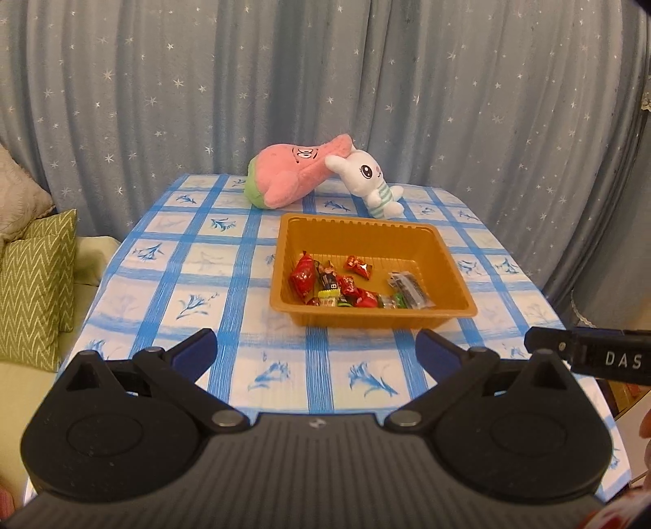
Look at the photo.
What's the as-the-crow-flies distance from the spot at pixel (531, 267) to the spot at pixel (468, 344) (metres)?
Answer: 1.024 m.
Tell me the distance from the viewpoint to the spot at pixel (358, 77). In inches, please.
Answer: 26.3 in.
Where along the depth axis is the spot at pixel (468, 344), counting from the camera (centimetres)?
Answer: 39.1 cm.
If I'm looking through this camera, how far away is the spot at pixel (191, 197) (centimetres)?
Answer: 67.3 cm.
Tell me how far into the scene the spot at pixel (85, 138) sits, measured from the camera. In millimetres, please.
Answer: 713 mm.
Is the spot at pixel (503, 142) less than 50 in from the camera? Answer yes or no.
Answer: Yes.
